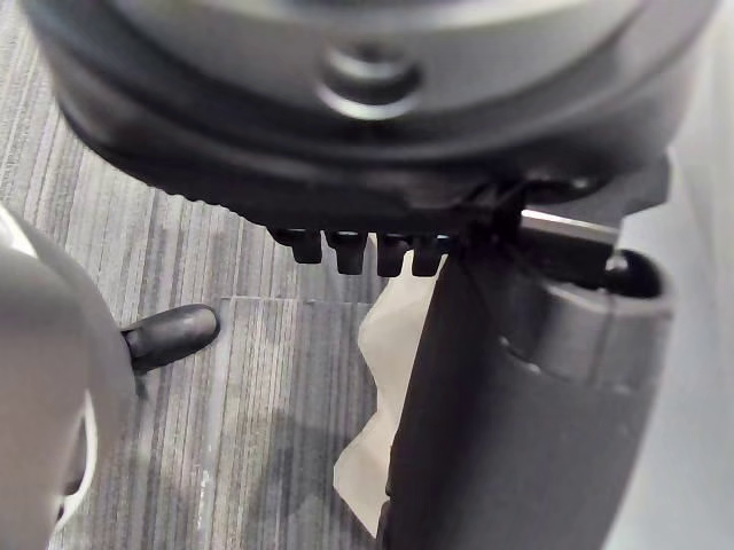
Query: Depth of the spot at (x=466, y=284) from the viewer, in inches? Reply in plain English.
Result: The spot at (x=466, y=284) sits 2.4 inches from the camera.
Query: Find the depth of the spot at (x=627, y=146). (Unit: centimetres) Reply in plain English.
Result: The camera is separated from the spot at (x=627, y=146) by 5.2 centimetres.
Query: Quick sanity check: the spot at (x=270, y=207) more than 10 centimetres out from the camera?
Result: nope
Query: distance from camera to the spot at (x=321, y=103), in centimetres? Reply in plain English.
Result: The spot at (x=321, y=103) sits 4.7 centimetres from the camera.
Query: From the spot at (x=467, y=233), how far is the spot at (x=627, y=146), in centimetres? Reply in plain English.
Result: As the crow flies, the spot at (x=467, y=233) to the spot at (x=627, y=146) is 2.7 centimetres.
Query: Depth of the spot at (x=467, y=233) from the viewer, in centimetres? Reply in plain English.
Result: From the viewpoint of this photo, the spot at (x=467, y=233) is 6.5 centimetres away.
